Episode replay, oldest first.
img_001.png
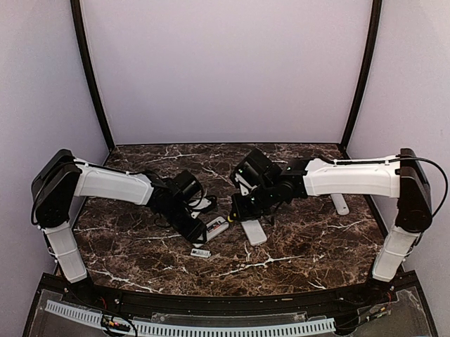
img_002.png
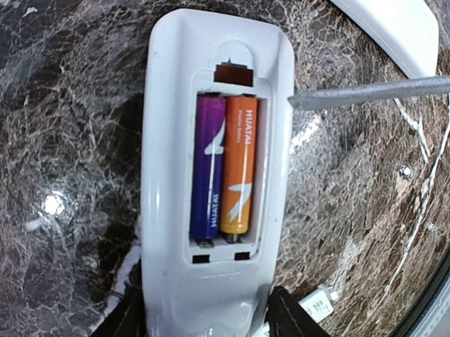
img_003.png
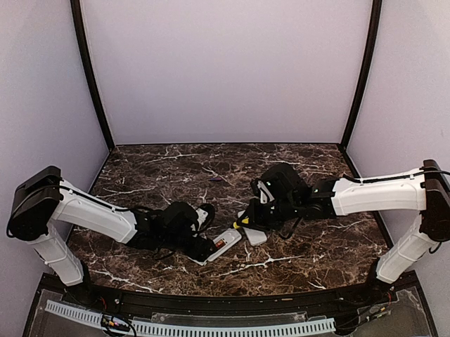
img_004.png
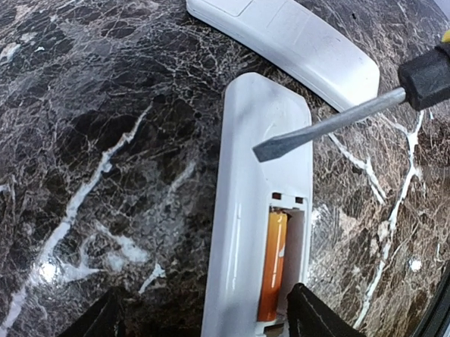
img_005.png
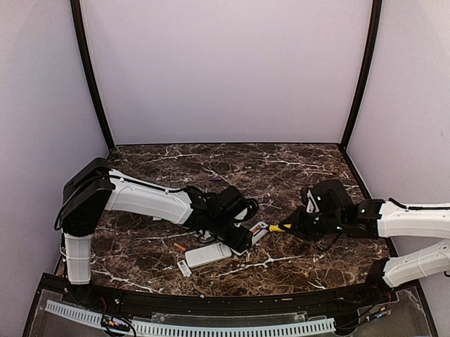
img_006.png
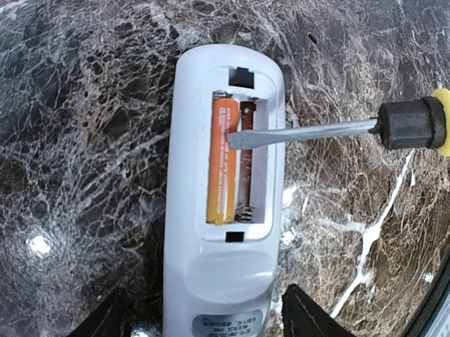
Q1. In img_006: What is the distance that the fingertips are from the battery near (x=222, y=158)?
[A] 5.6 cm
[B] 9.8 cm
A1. A

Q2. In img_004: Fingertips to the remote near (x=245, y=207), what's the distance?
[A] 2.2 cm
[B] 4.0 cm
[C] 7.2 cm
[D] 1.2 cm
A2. B

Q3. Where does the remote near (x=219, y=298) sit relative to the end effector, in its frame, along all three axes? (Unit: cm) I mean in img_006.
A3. Right by 0.4 cm; up by 1.0 cm; back by 0.6 cm.

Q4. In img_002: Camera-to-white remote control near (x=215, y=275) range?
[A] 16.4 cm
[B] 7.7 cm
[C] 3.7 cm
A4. B

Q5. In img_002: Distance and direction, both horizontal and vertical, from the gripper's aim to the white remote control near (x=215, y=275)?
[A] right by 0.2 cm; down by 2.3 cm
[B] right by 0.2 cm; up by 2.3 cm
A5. B

